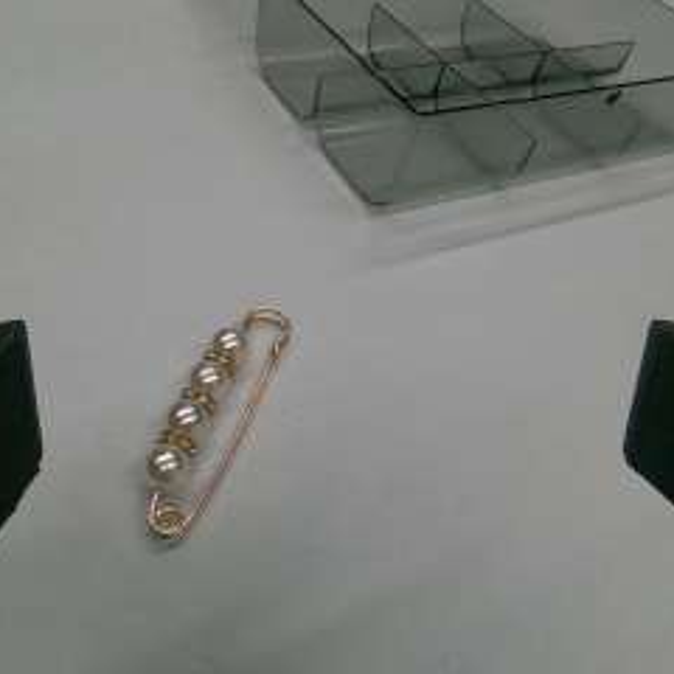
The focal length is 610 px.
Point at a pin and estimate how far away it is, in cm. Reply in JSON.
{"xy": [169, 459], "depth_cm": 14.5}
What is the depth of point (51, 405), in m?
0.16
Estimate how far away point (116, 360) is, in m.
0.17
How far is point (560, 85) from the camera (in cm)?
30.3
